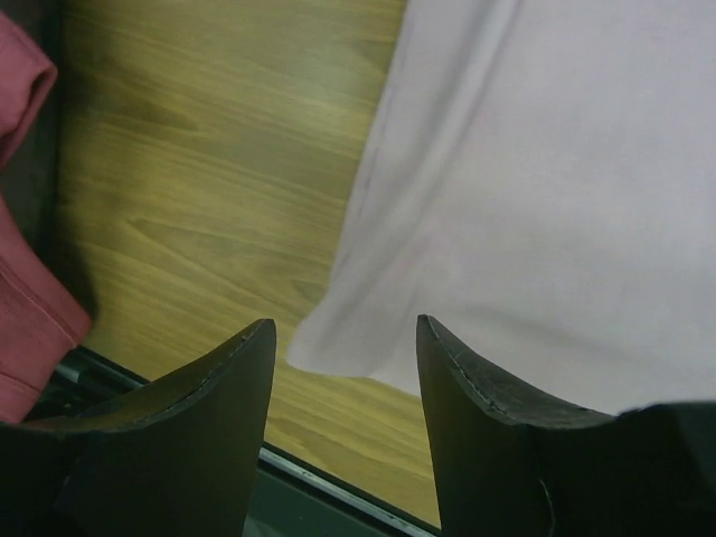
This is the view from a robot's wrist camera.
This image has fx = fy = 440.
**Question:** Tell me how far into the scene the surface at <655, 252> sits, measured from the camera.
[A] 210 millimeters
[B] 458 millimeters
[C] 999 millimeters
[D] 2178 millimeters
**Answer:** [A]

**Question:** If I'm looking through this camera, how far away is the surface at <313, 382>?
[A] 134 millimeters
[B] 66 millimeters
[C] 32 millimeters
[D] 275 millimeters
**Answer:** [D]

**Question:** How far away does the surface at <215, 432> sit from the point where this was shot?
[A] 48 millimeters
[B] 87 millimeters
**Answer:** [B]

**Question:** Camera distance of the surface at <9, 228>?
[A] 149 millimeters
[B] 391 millimeters
[C] 92 millimeters
[D] 241 millimeters
**Answer:** [D]

